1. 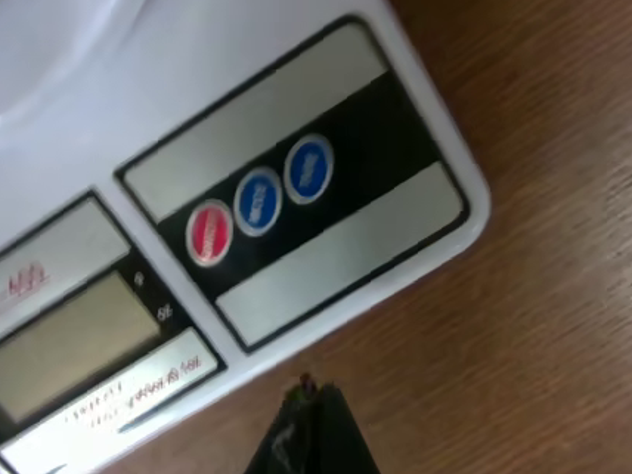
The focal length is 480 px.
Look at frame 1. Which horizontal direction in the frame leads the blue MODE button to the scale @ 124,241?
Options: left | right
left
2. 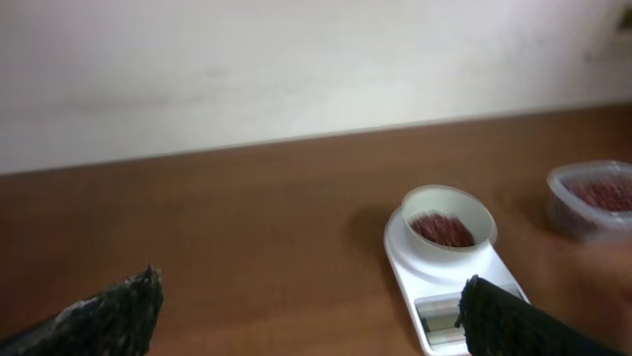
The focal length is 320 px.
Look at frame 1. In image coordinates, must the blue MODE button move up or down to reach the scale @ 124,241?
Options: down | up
down
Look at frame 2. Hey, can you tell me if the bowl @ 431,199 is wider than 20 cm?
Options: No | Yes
No
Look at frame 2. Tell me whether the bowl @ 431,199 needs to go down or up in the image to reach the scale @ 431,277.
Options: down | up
down
